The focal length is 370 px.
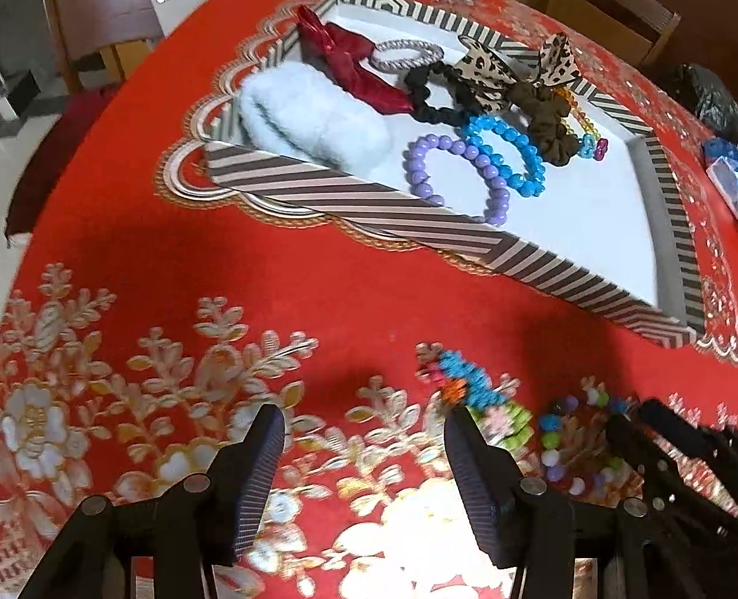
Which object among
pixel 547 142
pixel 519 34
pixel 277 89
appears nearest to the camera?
pixel 277 89

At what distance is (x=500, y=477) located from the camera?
0.079m

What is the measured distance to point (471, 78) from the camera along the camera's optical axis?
0.728 ft

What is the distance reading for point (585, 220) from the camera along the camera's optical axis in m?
0.222

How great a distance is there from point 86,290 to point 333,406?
0.137m

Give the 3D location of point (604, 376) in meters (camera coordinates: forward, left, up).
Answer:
(0.185, -0.143, -0.044)

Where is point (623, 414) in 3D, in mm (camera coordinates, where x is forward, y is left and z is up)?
(178, -158, -67)

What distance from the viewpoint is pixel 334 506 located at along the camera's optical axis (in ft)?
0.446

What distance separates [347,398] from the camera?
153 millimetres

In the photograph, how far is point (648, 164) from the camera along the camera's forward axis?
10.21 inches

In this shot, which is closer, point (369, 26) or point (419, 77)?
point (419, 77)

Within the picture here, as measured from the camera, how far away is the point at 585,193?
23.3cm

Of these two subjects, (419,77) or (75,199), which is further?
(419,77)

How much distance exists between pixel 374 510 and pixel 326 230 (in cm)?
13.4

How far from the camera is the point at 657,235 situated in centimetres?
23.8

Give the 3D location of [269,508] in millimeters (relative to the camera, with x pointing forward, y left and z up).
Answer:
(131, 42, -87)

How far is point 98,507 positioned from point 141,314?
108mm

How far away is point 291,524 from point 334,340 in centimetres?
8.3

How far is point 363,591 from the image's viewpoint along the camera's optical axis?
0.123 metres

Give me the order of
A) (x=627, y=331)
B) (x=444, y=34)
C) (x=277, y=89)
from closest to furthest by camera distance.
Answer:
(x=277, y=89), (x=627, y=331), (x=444, y=34)

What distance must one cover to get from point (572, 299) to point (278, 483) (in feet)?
0.597

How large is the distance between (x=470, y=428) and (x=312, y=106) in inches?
6.22

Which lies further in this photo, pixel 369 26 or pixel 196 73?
pixel 369 26
